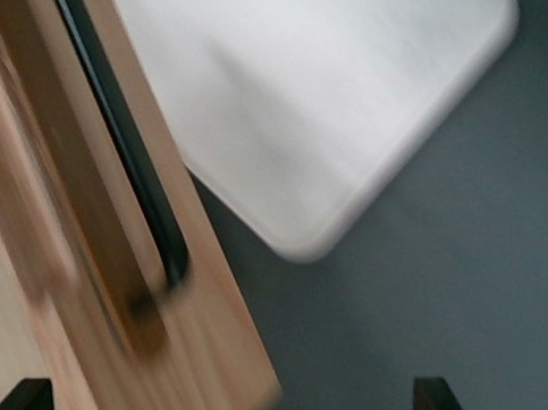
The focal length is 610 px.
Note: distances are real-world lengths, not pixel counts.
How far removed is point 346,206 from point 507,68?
158mm

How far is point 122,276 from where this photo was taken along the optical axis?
0.205m

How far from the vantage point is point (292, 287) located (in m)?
0.519

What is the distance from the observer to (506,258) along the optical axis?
457 millimetres

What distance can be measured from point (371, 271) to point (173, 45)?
25.4 cm

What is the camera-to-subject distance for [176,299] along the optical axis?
0.230 m

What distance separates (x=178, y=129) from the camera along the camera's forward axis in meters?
0.532

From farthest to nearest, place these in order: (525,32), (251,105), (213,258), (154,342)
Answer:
1. (251,105)
2. (525,32)
3. (213,258)
4. (154,342)

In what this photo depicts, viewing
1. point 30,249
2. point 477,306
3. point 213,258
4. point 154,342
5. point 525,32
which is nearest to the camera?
point 30,249

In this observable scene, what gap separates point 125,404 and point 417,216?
1.082 ft

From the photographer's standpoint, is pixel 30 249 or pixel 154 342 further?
pixel 154 342

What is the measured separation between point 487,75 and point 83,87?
321 mm

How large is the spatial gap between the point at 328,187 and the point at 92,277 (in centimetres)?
32.0

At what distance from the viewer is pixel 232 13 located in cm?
49.9

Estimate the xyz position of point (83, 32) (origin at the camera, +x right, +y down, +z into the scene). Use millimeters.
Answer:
(-64, -58, 202)

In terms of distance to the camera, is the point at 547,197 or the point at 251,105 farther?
the point at 251,105

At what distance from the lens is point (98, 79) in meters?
0.201

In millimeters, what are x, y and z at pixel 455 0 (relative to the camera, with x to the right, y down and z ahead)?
(132, -149, 440)

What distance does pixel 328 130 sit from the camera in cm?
48.7

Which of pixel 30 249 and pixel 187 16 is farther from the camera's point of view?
pixel 187 16

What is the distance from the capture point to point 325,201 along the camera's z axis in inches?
19.57

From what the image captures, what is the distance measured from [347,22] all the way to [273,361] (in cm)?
29.1

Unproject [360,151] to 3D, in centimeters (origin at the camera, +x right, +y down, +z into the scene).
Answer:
(6.8, -4.3, 48.1)
